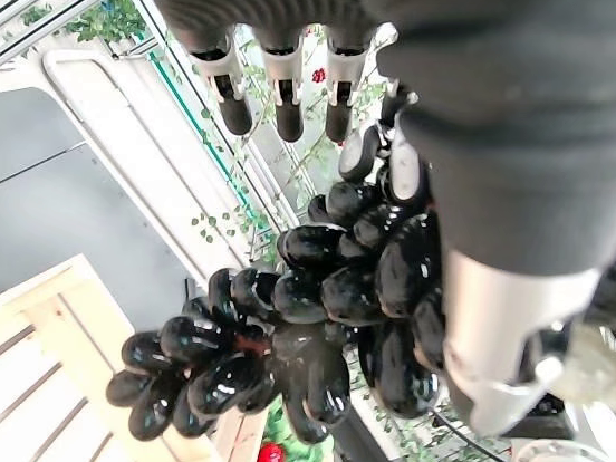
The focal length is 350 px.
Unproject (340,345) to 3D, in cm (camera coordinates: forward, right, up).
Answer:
(13.1, 1.3, -4.4)

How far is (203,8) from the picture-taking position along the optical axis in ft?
0.253

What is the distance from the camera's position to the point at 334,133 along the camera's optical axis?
17.5 cm

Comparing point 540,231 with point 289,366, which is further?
point 289,366

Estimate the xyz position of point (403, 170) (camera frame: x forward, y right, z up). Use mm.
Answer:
(121, 33, 21)

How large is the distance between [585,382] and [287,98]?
0.645 ft

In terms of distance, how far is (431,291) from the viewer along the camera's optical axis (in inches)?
3.71

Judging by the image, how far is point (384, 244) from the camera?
116 mm

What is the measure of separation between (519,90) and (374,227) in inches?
3.05

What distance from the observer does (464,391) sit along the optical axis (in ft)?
0.262

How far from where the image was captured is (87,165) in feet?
2.604

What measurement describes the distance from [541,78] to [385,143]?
97mm

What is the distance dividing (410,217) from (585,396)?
14.6cm

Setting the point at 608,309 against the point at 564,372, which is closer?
the point at 608,309

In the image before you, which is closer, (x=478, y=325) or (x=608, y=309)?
(x=478, y=325)

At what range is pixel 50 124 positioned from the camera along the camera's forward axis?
740 millimetres

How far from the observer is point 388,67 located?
61mm
